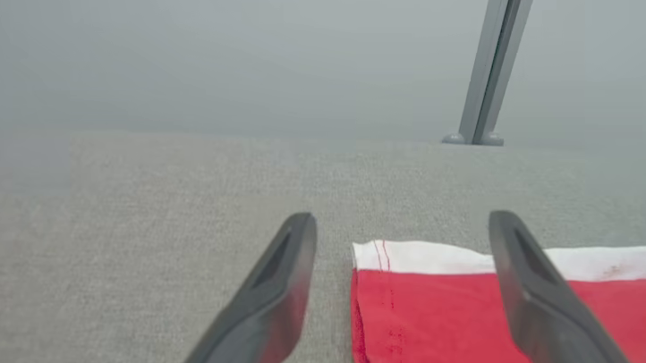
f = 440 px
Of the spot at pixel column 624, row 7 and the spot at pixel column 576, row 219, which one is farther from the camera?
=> The spot at pixel column 624, row 7 is more distant.
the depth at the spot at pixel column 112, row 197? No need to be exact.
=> Around 29 cm.
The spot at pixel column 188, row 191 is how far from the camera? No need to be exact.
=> 30 cm, roughly.
